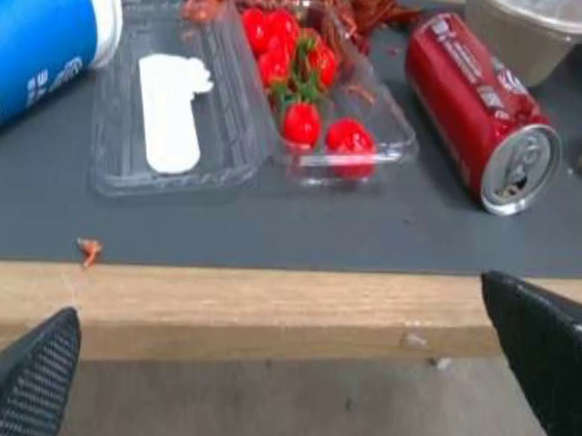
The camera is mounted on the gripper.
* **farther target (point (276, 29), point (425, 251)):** Point (276, 29).
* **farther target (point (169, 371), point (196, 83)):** Point (169, 371).
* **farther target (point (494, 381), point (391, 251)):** Point (494, 381).
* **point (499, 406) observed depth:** 126.9 centimetres.
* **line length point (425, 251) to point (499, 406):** 111.2 centimetres.
